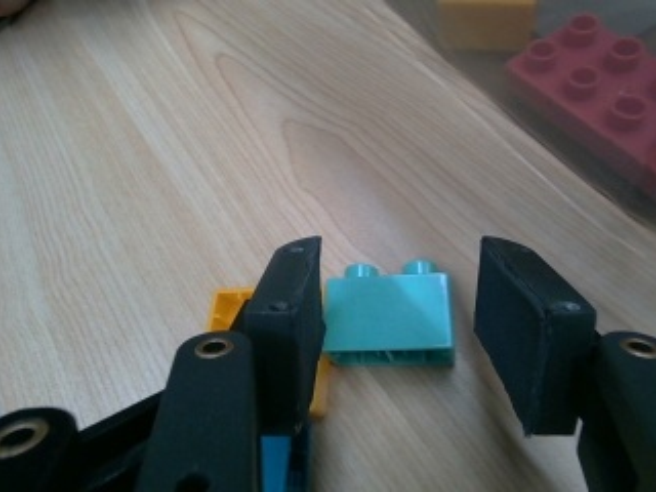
sensor-to-red brick seen at (638,109) distance:
0.112 meters
the teal brick seen at (388,312) distance from viewpoint:
0.089 meters
3D dist the teal brick seen at (388,312) to the red brick seen at (638,109):
0.090 meters
dist the spot at pixel (628,193) to the spot at pixel (531,160):
0.028 meters
the spot at pixel (52,359) z distance from camera:
0.145 meters
the spot at pixel (505,78) → the spot at pixel (544,193) length:
0.046 meters
